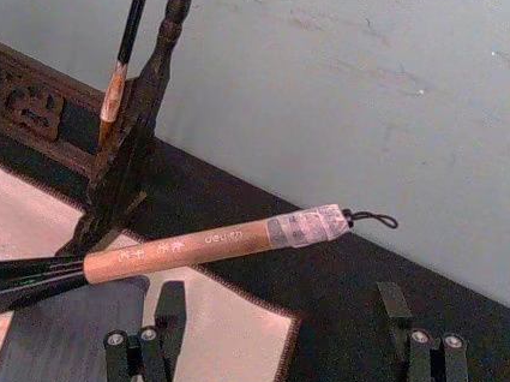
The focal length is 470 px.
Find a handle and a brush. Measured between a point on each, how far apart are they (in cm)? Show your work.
Handle: pixel (324, 224), depth ~ 19.6 cm
Brush: pixel (108, 115), depth ~ 27.9 cm
Gap in the image plane ~ 12.6 cm
Depth gap = 27.9 - 19.6 = 8.3 cm
Straight-line distance = sqrt(gap in the image plane**2 + depth gap**2) = sqrt(12.6**2 + 8.3**2) = 15.1 cm
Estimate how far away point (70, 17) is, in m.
0.480
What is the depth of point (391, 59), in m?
0.410
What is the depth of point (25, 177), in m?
0.359
